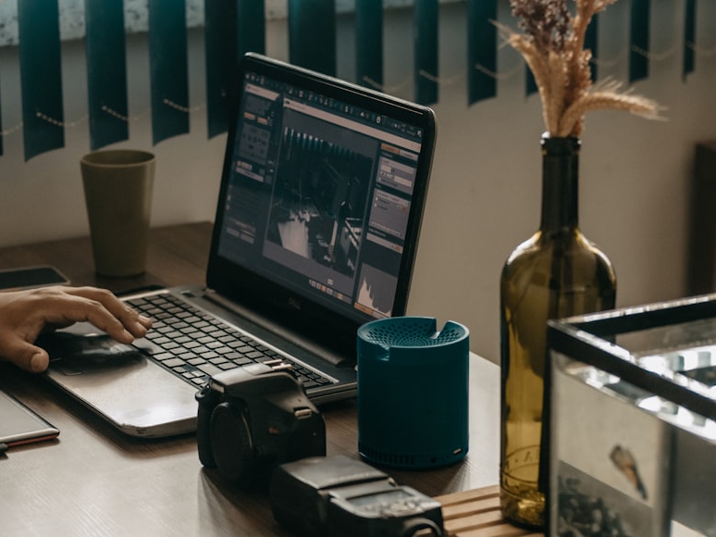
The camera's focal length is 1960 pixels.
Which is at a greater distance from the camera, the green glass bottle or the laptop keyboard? the laptop keyboard
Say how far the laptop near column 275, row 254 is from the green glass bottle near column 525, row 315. approximately 0.49 m
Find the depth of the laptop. approximately 1.89 m
